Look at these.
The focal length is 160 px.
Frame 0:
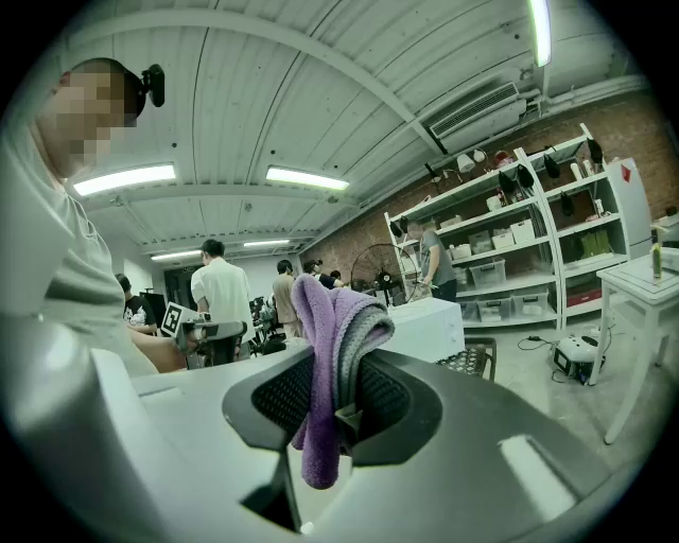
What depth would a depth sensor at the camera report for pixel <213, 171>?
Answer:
about 5.1ft
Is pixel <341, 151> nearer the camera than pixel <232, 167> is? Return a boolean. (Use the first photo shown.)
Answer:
false
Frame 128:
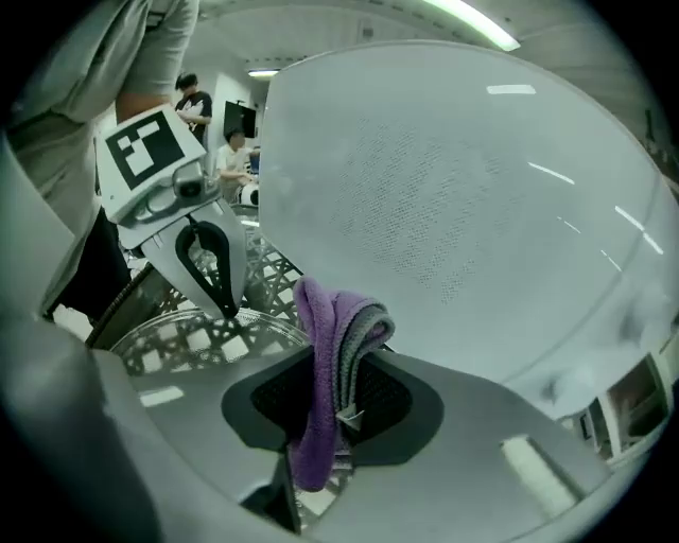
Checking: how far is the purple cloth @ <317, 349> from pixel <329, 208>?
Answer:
about 0.4ft
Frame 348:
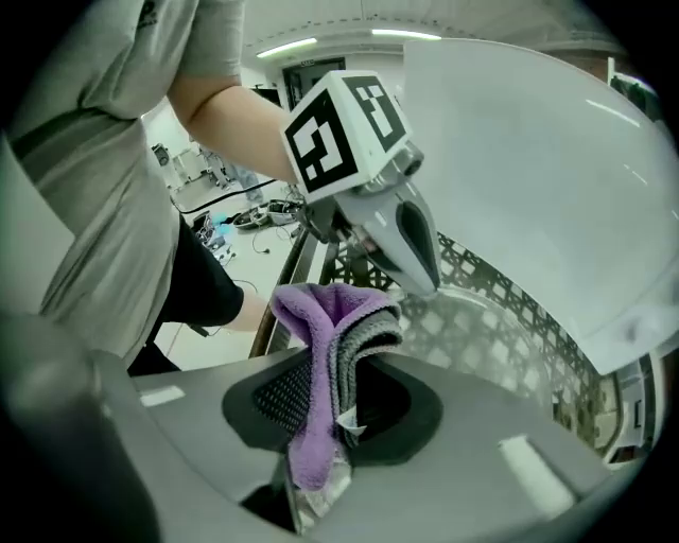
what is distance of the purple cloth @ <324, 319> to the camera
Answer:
about 0.3ft
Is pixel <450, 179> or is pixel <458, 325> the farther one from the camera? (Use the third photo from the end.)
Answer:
pixel <450, 179>
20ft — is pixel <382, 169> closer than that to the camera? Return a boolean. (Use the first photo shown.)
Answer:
true
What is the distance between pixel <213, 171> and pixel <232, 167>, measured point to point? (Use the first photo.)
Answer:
about 0.8ft
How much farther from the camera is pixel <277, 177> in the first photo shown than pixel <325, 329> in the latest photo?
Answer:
5.1ft
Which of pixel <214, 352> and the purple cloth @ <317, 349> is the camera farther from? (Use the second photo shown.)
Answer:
pixel <214, 352>
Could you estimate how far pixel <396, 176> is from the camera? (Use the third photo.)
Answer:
about 0.4ft
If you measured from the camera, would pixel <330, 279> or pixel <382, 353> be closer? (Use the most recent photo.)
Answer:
pixel <382, 353>
